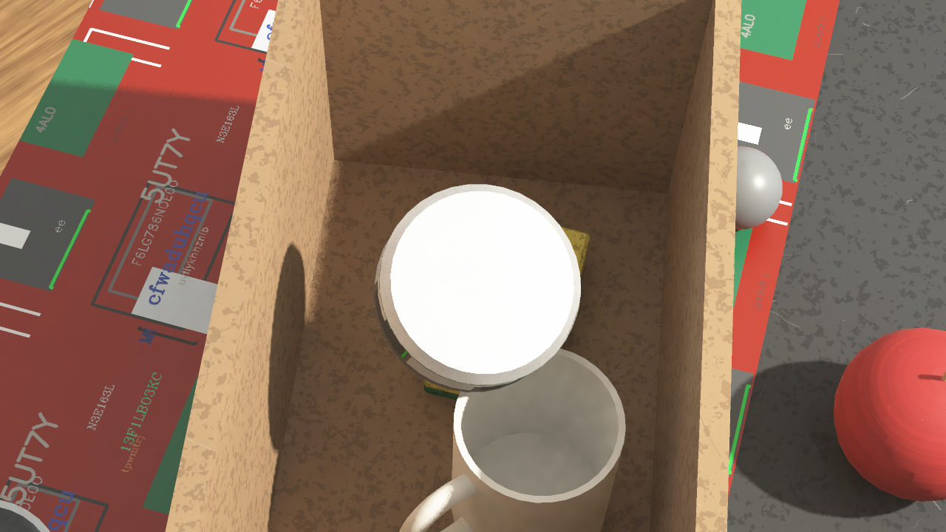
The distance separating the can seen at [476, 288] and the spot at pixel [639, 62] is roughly 0.160 metres.
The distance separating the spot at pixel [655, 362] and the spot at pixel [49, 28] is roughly 1.424 metres.
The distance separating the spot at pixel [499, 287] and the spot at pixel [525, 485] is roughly 0.135 metres.
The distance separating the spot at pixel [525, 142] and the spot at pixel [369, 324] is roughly 0.122 metres.
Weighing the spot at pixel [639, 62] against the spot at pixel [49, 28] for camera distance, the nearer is the spot at pixel [639, 62].
